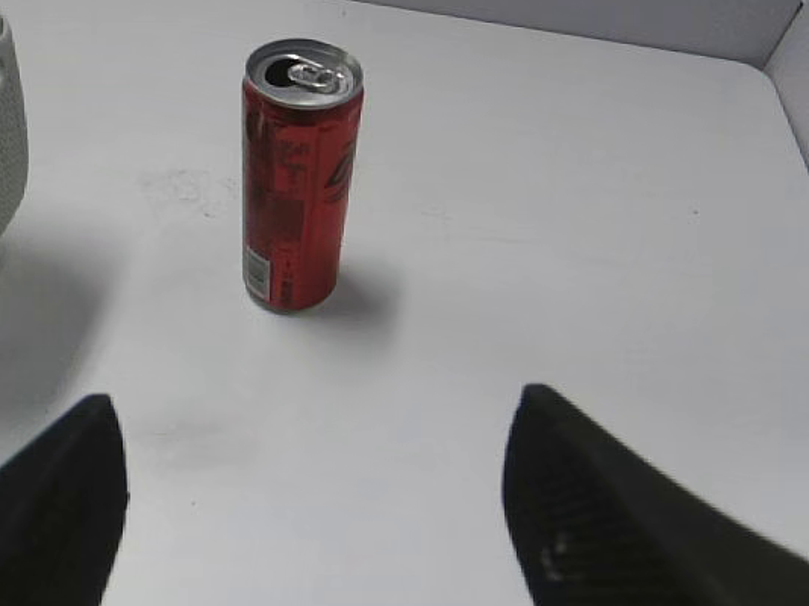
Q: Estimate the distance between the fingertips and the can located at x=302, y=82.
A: 0.228 meters.
